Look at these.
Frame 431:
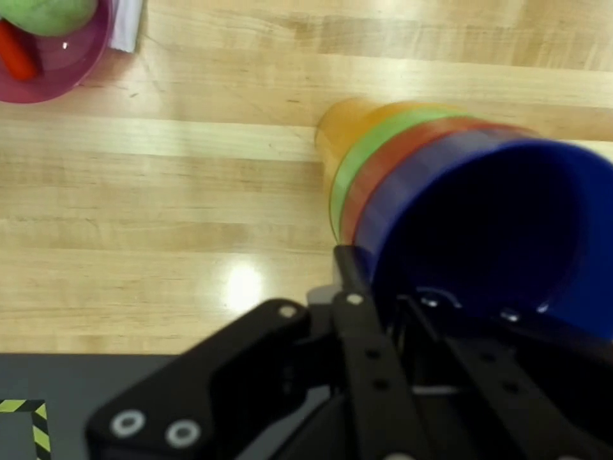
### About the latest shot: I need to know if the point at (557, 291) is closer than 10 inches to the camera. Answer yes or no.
yes

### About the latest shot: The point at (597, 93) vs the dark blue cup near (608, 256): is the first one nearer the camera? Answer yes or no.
no

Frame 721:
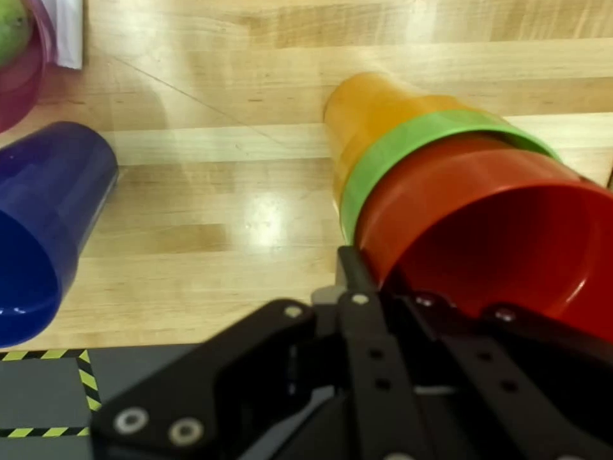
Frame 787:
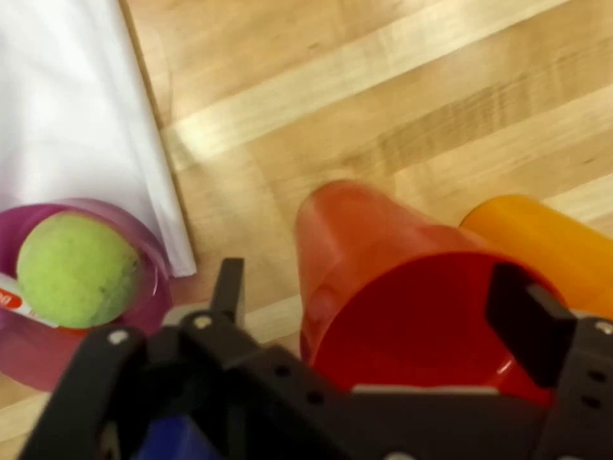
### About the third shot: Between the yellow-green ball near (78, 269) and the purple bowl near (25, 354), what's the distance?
about 3.7 inches

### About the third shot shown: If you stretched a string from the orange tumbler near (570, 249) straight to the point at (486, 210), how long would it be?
about 2.9 inches

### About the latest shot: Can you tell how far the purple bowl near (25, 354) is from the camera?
about 10.6 inches

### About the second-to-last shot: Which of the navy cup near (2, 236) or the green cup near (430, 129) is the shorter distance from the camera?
the green cup

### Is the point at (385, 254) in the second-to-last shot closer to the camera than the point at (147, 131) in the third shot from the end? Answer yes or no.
yes

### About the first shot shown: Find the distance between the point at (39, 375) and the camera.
about 55.0 inches

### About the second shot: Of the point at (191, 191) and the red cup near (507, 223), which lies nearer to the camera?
the red cup near (507, 223)

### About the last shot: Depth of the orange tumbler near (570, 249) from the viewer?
about 8.5 inches

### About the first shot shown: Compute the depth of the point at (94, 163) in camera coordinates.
about 13.4 inches

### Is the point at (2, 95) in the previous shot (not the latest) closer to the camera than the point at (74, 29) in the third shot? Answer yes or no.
no

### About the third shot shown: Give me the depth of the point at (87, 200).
about 10.4 inches

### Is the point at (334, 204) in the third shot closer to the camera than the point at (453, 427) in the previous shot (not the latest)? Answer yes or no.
no

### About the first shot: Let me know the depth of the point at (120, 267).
about 14.5 inches

